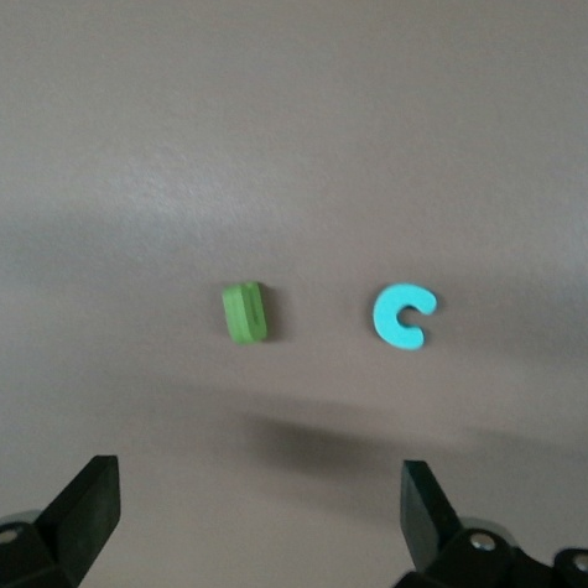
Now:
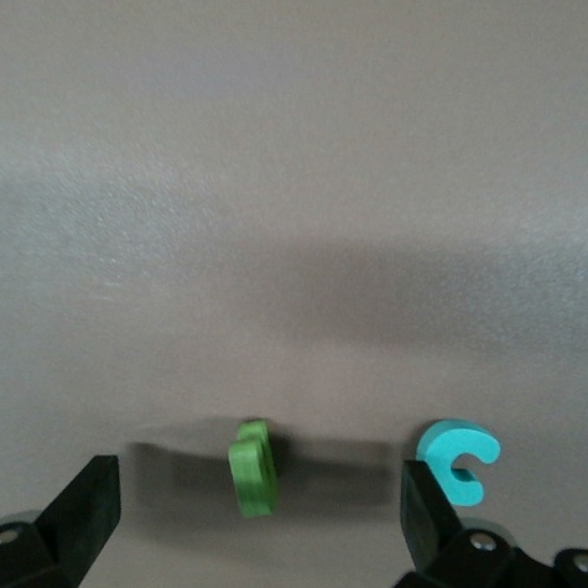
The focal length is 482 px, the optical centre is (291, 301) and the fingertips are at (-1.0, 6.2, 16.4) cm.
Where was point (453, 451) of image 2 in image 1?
[396, 302]
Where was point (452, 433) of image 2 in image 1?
[395, 288]
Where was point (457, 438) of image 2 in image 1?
[399, 292]
